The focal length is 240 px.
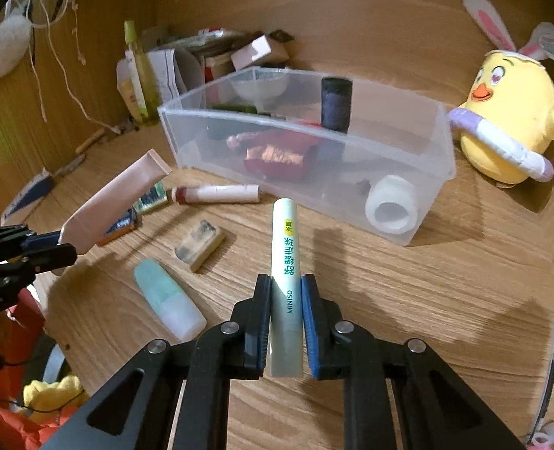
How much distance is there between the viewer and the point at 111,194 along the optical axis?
160 millimetres

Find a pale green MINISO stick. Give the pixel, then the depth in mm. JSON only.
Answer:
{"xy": [285, 261], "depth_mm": 123}

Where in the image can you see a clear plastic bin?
[421, 149]

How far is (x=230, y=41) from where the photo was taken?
0.296 m

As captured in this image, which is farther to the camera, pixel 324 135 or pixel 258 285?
pixel 324 135

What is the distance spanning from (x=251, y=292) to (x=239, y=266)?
2.3cm

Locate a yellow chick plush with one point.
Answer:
[509,123]

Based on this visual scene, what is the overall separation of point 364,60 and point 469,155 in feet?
0.731

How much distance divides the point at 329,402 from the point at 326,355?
0.202 ft

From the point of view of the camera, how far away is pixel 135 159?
0.293 meters

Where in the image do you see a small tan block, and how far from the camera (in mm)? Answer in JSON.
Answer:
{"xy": [199, 243], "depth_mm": 166}

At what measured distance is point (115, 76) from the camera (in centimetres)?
35.6

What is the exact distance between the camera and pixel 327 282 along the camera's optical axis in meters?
0.149

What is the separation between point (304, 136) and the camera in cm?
14.2

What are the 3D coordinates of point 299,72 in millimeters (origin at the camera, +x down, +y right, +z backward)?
(-191, 27, -251)

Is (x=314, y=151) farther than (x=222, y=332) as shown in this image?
Yes

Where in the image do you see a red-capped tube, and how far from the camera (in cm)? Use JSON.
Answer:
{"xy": [218, 193], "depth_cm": 20.1}

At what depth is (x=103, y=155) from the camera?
0.327 m

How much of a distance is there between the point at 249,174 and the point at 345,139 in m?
0.101

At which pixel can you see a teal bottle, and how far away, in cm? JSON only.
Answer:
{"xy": [168, 299], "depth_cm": 13.3}

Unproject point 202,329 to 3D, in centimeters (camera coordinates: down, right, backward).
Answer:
(6.4, -4.6, -13.0)

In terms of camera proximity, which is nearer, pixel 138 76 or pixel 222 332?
pixel 222 332

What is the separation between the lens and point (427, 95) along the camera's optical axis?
0.281 metres
